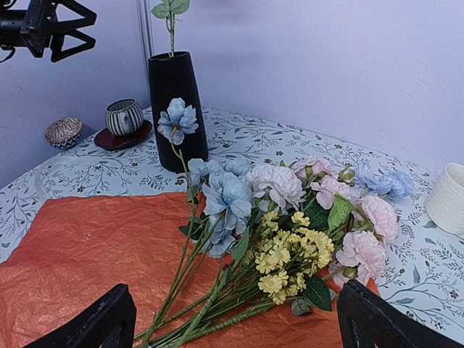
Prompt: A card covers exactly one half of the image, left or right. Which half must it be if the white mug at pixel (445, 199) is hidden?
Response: right

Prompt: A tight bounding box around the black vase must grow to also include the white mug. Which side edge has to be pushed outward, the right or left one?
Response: right

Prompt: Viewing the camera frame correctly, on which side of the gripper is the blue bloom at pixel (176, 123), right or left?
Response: left

